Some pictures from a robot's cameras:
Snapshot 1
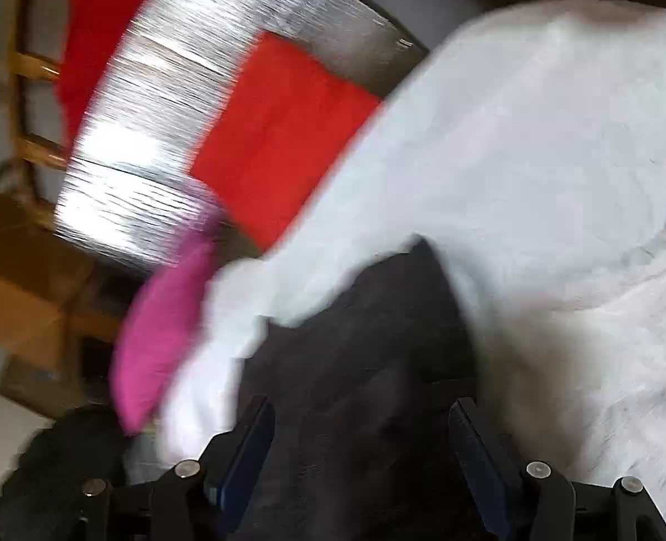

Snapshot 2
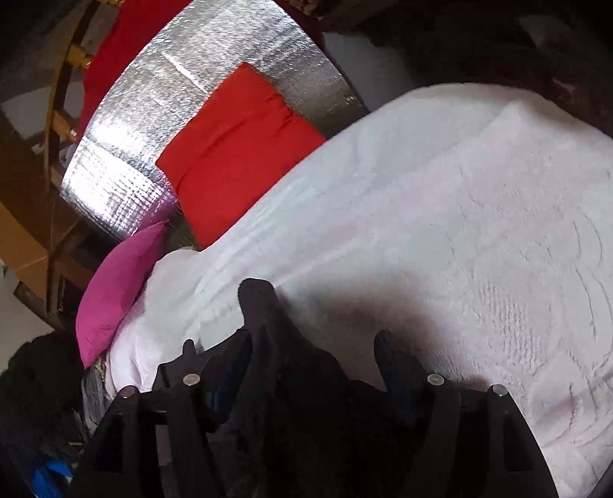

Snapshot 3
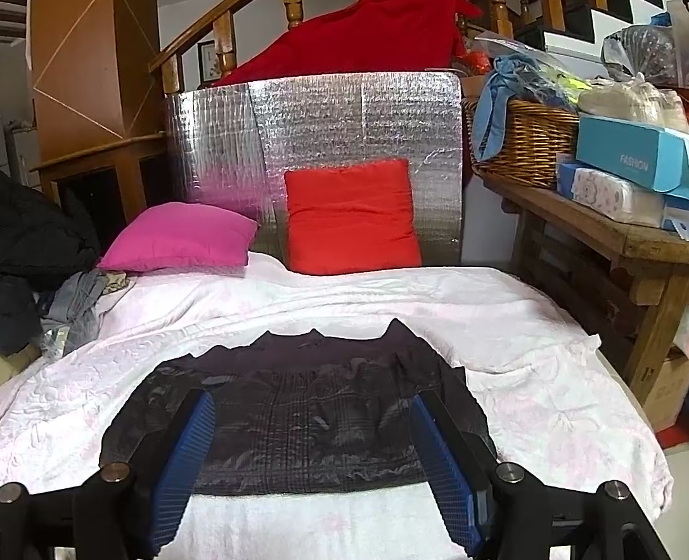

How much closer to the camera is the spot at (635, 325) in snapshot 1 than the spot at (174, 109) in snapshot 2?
15.2 inches.
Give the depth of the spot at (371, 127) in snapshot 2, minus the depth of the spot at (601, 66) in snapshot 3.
-33.3 inches.
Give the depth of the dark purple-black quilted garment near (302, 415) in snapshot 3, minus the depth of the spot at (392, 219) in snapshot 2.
12.2 inches.
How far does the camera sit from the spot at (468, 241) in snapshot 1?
Approximately 8.8 inches.
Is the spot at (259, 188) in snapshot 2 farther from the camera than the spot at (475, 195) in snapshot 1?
Yep.
